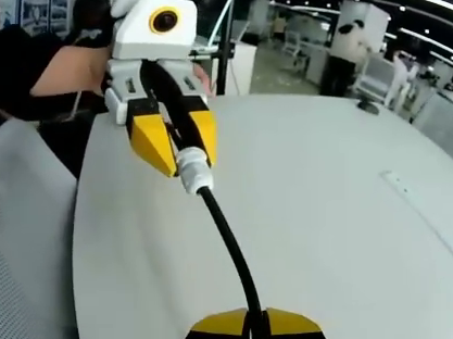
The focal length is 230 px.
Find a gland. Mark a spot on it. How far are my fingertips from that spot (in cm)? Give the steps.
Where the fingertips would meet: pixel (253, 303), depth ~ 12.5 cm
Gland: pixel (197, 181), depth ~ 13.6 cm
Ahead = object depth - fingertip depth = 13.6 - 12.5 = 1.1 cm
Right of the fingertips ~ -3.4 cm
Down from the fingertips ~ -7.1 cm
Distance = sqrt(ahead**2 + right**2 + down**2) = sqrt(1.1**2 + (-3.4)**2 + (-7.1)**2) = 7.9 cm
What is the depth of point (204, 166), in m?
0.143
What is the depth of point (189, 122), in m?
0.164
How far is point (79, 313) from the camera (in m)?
0.176
